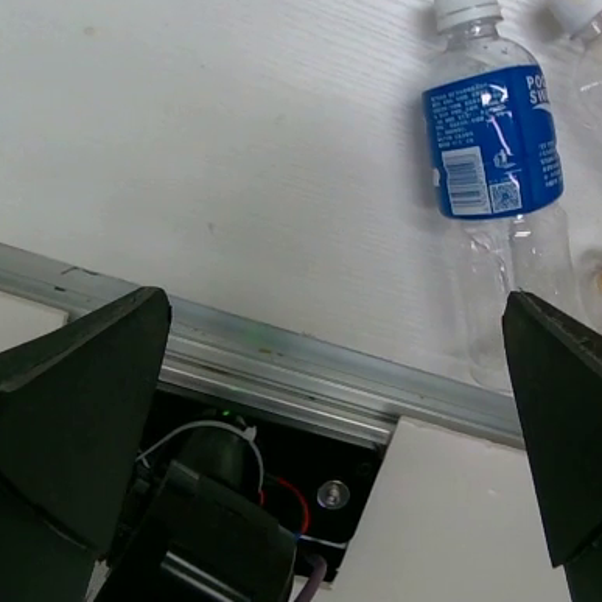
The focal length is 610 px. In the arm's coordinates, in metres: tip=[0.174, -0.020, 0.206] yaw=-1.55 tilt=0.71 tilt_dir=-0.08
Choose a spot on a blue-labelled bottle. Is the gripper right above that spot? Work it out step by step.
Blue-labelled bottle: at (489, 120)
Where the gripper would land: (317, 200)
Error right in the image ≈ 0.078 m
Error up in the image ≈ 0.044 m
Image right, in the arm's axes = (cos(yaw), sin(yaw)) = (cos(-1.55), sin(-1.55)) = (0.021, -1.000)
Image up, in the arm's axes = (-sin(yaw), cos(yaw)) = (1.000, 0.021)
Move = error right · image right + error up · image up = 0.078 · (0.021, -1.000) + 0.044 · (1.000, 0.021) = (0.046, -0.077) m
Target = tip + move = (0.174, -0.020) + (0.046, -0.077) = (0.220, -0.097) m
Length of the move = √(0.046² + (-0.077)²) = 0.090 m
Lined up (within 0.02 m)? 0.090 ≥ 0.02, so no
